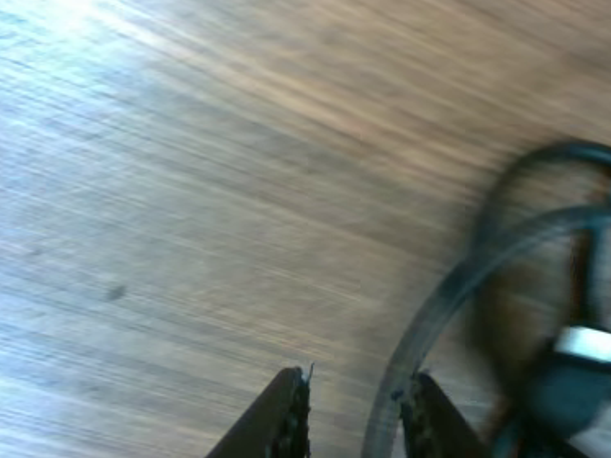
<question>Is the silver-tipped plug to your left, gripper-wise? (yes/no)</question>
<answer>No.</answer>
<question>If the gripper moves 2.4 cm in the direction it points, is it still short of the silver-tipped plug, or not? (yes/no)</question>
<answer>Yes.</answer>
